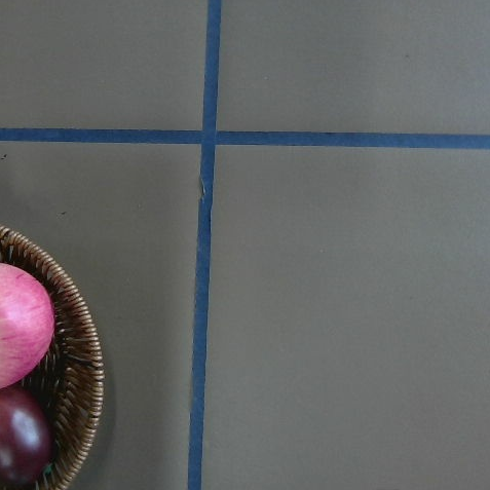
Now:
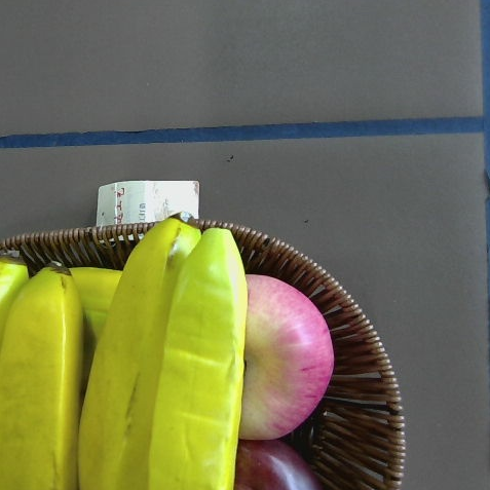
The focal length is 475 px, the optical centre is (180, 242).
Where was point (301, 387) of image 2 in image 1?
[3, 352]
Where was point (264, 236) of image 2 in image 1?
[5, 229]
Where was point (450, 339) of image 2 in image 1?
[166, 309]
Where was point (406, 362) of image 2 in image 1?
[134, 327]
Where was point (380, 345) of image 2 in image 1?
[88, 317]
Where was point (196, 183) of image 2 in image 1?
out of view
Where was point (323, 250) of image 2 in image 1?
[75, 237]
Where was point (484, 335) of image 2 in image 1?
[191, 306]
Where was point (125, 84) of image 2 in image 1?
out of view
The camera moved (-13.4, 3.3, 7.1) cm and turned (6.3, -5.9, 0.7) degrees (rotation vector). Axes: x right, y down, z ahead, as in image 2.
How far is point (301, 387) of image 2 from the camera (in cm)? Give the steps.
Same point in image 1: (3, 352)
Lens distortion: small
Without the rotation = (3, 352) rotated by (-6.3, 5.9, -0.7) degrees = (54, 406)
Parallax in x = 54 - 301 = -247 px
Pixels from centre = 54 - 180 = -126 px
Depth = (focal length * move right - pixels from centre * move ahead) / parallax = (475 * (-13.4) - (-126) * 7.1) / (-247) = (-6365 - (-894.6)) / (-247) = -5470.4 / (-247) = 22.1 cm
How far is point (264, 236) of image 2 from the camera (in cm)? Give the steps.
Same point in image 1: (5, 229)
Lens distortion: small
Without the rotation = (5, 229) rotated by (-6.3, 5.9, -0.7) degrees = (58, 283)
Parallax in x = 58 - 264 = -206 px
Pixels from centre = 58 - 180 = -122 px
Depth = (focal length * move right - pixels from centre * move ahead) / parallax = (475 * (-13.4) - (-122) * 7.1) / (-206) = (-6365 - (-866.2)) / (-206) = -5498.8 / (-206) = 26.7 cm
